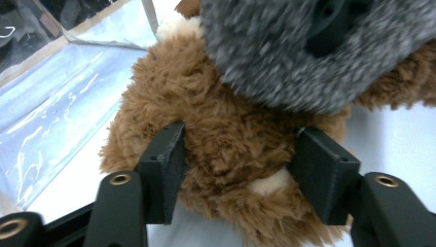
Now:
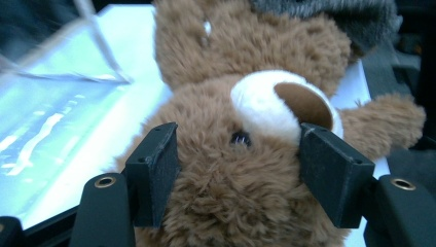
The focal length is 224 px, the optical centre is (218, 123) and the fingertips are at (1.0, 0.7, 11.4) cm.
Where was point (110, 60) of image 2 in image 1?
[155, 26]
